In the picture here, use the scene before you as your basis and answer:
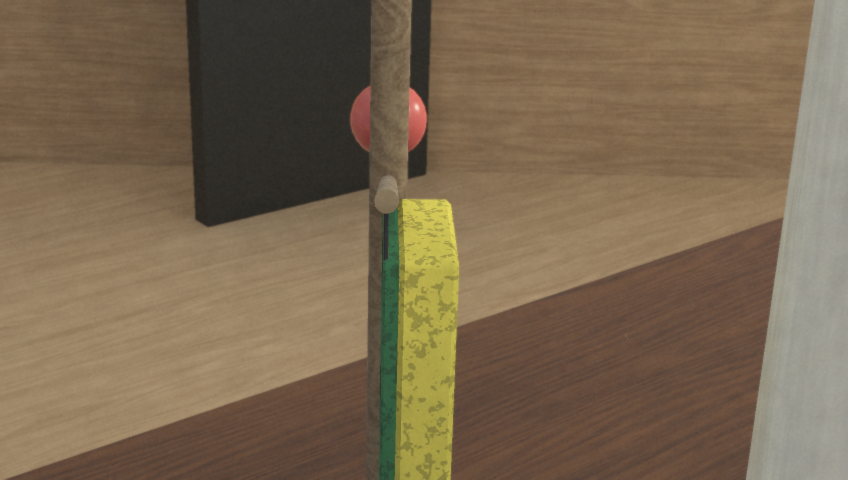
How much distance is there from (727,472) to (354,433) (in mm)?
256

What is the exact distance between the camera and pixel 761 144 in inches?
131.12

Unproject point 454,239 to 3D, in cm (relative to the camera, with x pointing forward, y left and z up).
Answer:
(49.1, -1.2, 0.0)

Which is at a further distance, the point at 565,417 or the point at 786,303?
the point at 565,417

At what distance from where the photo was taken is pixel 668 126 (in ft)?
10.85

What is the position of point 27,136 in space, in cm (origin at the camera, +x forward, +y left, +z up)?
(329.5, 102.1, 26.6)

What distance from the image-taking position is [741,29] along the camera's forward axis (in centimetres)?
321.4

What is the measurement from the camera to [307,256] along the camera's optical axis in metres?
2.80

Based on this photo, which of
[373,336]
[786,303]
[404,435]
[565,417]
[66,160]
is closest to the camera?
[786,303]

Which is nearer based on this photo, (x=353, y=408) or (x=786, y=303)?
(x=786, y=303)

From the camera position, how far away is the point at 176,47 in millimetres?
3211

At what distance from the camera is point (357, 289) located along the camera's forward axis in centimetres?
264.9

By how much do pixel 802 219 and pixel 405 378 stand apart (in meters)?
0.18

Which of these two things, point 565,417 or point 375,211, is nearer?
point 375,211

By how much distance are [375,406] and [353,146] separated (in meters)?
2.49

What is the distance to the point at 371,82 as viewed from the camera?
60.8 centimetres

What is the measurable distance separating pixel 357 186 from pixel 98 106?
70.3cm

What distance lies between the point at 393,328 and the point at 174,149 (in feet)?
9.58

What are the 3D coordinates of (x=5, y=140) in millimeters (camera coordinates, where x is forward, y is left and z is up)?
(3298, 1079, 256)

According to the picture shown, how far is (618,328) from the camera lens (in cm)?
106.0

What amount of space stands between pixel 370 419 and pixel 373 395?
0.050 ft

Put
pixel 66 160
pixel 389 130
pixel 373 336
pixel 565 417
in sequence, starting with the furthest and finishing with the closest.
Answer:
pixel 66 160, pixel 565 417, pixel 373 336, pixel 389 130

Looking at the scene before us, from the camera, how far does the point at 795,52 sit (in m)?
3.24
